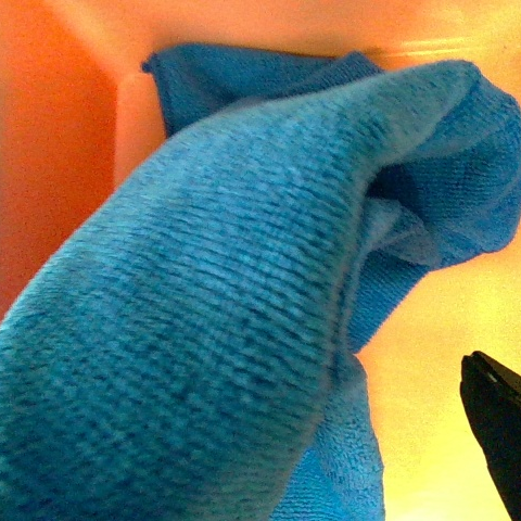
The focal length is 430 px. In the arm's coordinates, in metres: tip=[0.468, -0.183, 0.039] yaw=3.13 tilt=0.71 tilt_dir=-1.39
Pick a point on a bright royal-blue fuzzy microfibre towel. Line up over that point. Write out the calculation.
Bright royal-blue fuzzy microfibre towel: pixel (218, 327)
Where the gripper would land: (293, 351)
Offset right in the image: about -0.006 m
Offset up in the image: about 0.007 m
Image right, in the arm's axes = (cos(yaw), sin(yaw)) = (cos(3.13), sin(3.13)) = (-1.000, 0.012)
Image up, in the arm's axes = (-sin(yaw), cos(yaw)) = (-0.012, -1.000)
Move = offset right * image right + offset up * image up = -0.006 * (-1.000, 0.012) + 0.007 * (-0.012, -1.000) = (0.006, -0.007) m
Goal = tip + move = (0.468, -0.183) + (0.006, -0.007) = (0.474, -0.190) m
Distance to move = sqrt(0.006^2 + (-0.007)^2) = 0.009 m
Lined up already (within 0.02 m)? 0.009 < 0.02, so yes
